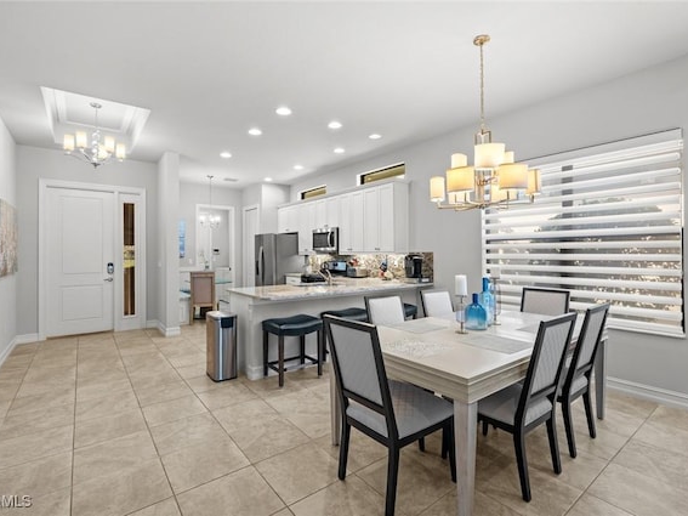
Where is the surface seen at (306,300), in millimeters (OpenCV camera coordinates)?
(-432, 484, 4163)

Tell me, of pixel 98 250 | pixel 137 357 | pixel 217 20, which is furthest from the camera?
pixel 98 250

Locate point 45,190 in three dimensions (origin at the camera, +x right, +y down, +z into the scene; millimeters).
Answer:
(-4521, -1029, 5439)

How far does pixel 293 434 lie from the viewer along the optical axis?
265 centimetres

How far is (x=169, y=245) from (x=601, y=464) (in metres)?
5.66

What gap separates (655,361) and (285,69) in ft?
13.4

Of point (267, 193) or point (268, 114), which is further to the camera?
point (267, 193)

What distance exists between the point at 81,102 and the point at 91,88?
1080 mm

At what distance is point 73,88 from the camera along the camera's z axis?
11.1 feet

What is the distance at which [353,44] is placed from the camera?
9.16ft

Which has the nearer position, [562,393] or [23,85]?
[562,393]

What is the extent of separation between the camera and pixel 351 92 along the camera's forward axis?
3623 millimetres

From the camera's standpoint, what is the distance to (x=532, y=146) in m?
4.02

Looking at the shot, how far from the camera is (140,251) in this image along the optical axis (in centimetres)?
617

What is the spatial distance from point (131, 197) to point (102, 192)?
42 centimetres

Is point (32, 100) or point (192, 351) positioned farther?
point (192, 351)

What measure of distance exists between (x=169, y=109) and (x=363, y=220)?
3.07 m

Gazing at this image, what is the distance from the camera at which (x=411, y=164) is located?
5.38 meters

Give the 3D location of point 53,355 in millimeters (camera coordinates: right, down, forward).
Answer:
(-3745, 1252, 4640)

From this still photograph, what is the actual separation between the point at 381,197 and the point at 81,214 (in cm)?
475

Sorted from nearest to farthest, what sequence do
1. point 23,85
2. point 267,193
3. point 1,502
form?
1. point 1,502
2. point 23,85
3. point 267,193

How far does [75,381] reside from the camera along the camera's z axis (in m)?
3.69

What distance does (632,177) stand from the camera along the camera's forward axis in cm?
333
